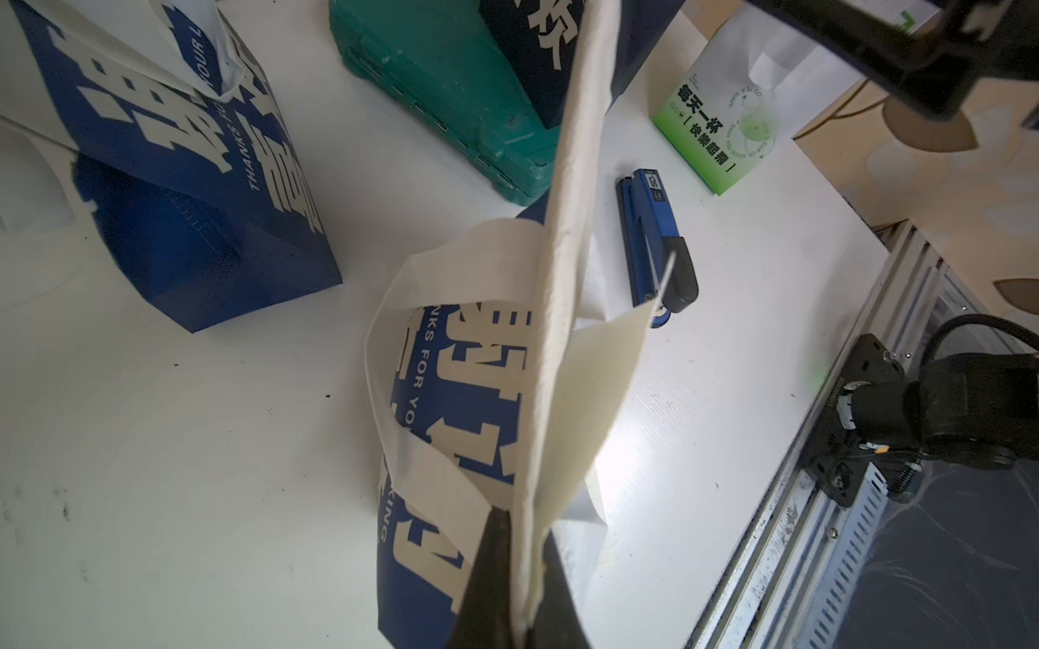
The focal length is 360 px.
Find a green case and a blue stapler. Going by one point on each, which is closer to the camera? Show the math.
Green case: pixel (420, 46), depth ≈ 31.4 cm
Blue stapler: pixel (647, 217), depth ≈ 36.4 cm
Depths: 31.4 < 36.4
Answer: green case
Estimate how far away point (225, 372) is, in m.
0.277
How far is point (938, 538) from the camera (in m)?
0.417
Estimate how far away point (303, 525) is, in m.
0.270
